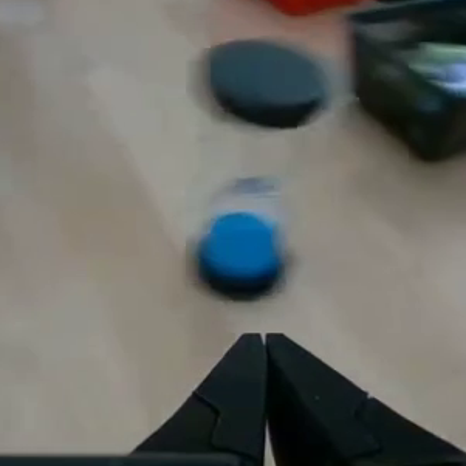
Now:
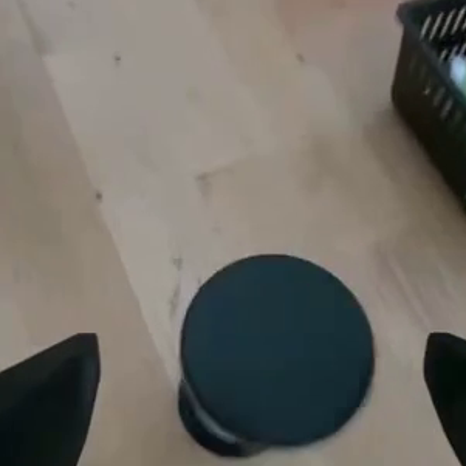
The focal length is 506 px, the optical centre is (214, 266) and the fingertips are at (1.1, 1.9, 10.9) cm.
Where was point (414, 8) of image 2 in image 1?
[359, 14]
